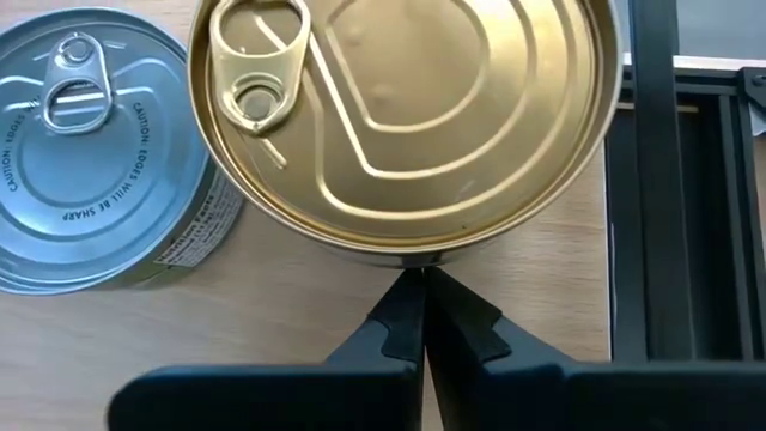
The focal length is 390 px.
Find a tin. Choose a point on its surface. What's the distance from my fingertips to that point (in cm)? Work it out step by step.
Where the fingertips would meet: at (424, 282), depth ≈ 10.9 cm
Tin: at (405, 115), depth ≈ 8.7 cm
Ahead = object depth − fingertip depth = 8.7 − 10.9 = -2.2 cm
Right of the fingertips ≈ -0.7 cm
Down from the fingertips ≈ -4.1 cm
Straight-line distance = √(ahead² + right² + down²) = √((-2.2)² + (-0.7)² + (-4.1)²) = 4.7 cm
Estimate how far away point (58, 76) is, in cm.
12.4
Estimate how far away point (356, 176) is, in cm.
8.7
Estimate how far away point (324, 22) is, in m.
0.090
